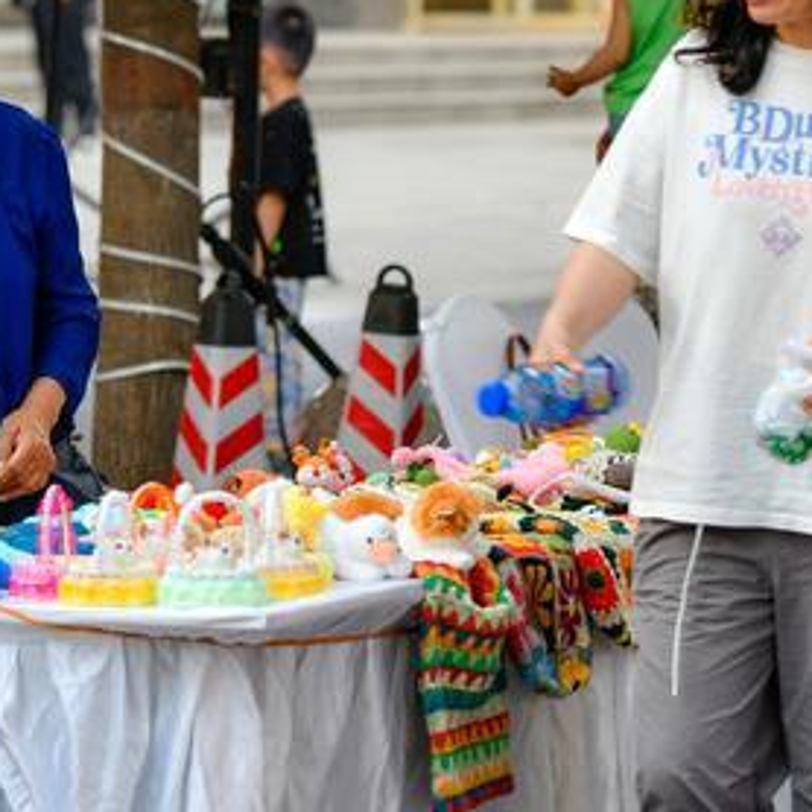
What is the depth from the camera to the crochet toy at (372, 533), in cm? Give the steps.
Edge pixels: (363, 484), (363, 582)
Actual size across the line of sight ≈ 15.8 cm
Size in pixels = 582 − 484 = 98 px
Focal length ≈ 3340 px
Depth = focal length × actual size ÷ size in pixels = 3340 × 15.8 ÷ 98 = 538.5 cm
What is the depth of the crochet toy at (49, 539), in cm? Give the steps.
Edge pixels: (63, 489), (19, 598)
Actual size across the line of sight ≈ 18.2 cm
Size in pixels = √((63 − 19)² + (598 − 489)²) = 118 px
Depth = focal length × actual size ÷ size in pixels = 3340 × 18.2 ÷ 118 = 515.2 cm
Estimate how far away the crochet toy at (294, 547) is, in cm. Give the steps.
Edge pixels: (281, 478), (299, 599)
Actual size across the line of sight ≈ 19.2 cm
Size in pixels = √((299 − 281)² + (599 − 478)²) = 122 px
Depth = focal length × actual size ÷ size in pixels = 3340 × 19.2 ÷ 122 = 525.6 cm
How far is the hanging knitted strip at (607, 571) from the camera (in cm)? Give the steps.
Edge pixels: (604, 513), (604, 639)
Actual size across the line of sight ≈ 21.8 cm
Size in pixels = 639 − 513 = 126 px
Depth = focal length × actual size ÷ size in pixels = 3340 × 21.8 ÷ 126 = 577.9 cm
